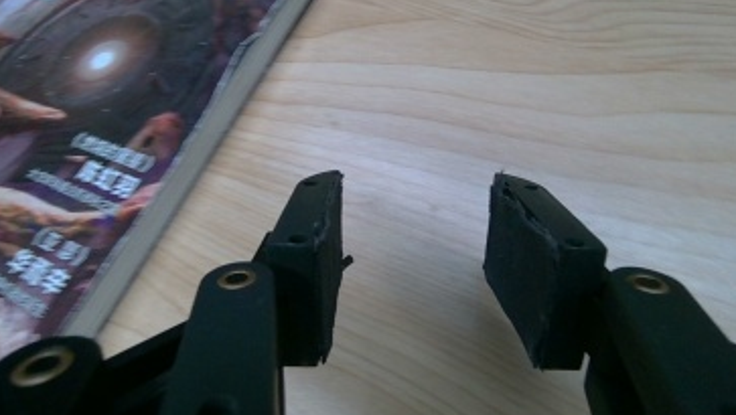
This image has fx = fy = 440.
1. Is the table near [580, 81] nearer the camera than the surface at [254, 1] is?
yes
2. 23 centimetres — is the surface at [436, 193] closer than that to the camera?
yes
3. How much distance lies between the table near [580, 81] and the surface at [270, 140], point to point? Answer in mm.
105 millimetres
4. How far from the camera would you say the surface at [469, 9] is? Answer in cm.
16.0 centimetres
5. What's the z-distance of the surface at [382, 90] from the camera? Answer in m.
0.152 metres
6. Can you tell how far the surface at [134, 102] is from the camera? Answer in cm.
15.7 centimetres
